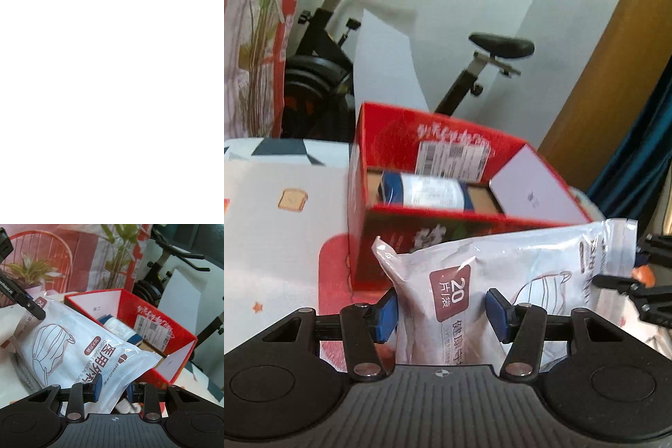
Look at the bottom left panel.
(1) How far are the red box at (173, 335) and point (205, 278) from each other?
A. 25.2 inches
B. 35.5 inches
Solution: B.
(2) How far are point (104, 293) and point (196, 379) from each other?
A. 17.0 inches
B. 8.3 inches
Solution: A.
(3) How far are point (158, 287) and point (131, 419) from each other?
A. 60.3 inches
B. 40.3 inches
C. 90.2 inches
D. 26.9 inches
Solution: B.
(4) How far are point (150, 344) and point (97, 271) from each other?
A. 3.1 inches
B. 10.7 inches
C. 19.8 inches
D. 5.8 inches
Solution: C.
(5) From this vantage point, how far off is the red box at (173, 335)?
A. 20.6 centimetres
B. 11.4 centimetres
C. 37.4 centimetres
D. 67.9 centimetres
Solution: C.
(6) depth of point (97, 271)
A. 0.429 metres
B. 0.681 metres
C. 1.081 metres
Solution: B.
